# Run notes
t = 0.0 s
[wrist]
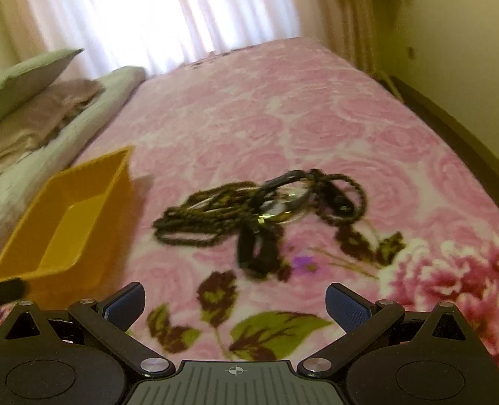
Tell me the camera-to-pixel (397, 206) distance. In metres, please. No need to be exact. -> 0.3 metres.
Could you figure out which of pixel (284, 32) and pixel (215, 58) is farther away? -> Pixel (284, 32).
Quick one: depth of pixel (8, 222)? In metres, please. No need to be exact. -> 0.4 metres.
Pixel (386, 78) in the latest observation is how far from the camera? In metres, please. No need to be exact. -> 1.8 metres.
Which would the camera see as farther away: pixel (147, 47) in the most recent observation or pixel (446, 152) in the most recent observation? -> Pixel (147, 47) in the most recent observation.
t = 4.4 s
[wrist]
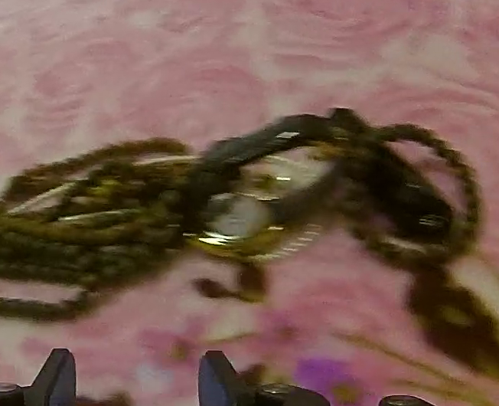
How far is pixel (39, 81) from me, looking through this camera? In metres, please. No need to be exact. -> 0.4 metres.
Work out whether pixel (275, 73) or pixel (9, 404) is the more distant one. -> Pixel (275, 73).
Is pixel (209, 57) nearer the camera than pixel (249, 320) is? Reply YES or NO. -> NO.
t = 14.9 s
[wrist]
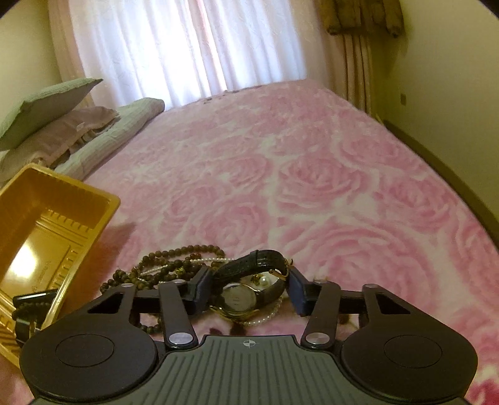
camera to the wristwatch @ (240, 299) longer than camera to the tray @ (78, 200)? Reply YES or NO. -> NO.
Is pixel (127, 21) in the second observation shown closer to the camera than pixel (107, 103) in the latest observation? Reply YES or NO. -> YES.
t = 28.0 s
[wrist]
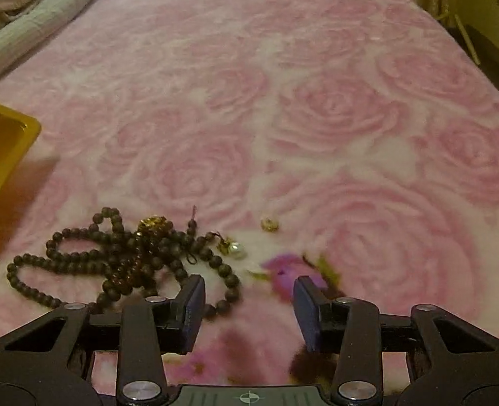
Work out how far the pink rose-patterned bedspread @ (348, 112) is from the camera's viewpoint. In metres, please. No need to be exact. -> 0.3 metres.
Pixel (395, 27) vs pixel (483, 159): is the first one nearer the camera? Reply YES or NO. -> NO.
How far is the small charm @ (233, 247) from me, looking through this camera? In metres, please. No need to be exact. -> 0.2 metres.
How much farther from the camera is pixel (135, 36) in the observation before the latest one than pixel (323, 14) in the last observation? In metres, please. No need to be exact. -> 0.8 metres.
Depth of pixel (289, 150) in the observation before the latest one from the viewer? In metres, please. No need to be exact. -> 0.4 metres.
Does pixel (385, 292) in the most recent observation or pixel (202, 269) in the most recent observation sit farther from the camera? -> Pixel (202, 269) in the most recent observation.
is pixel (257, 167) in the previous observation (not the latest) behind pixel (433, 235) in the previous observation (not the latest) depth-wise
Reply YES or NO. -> YES.
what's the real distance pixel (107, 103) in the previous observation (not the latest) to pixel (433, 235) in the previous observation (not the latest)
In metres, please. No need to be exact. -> 2.4 metres.
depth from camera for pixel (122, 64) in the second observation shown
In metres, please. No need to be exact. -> 0.4 metres.
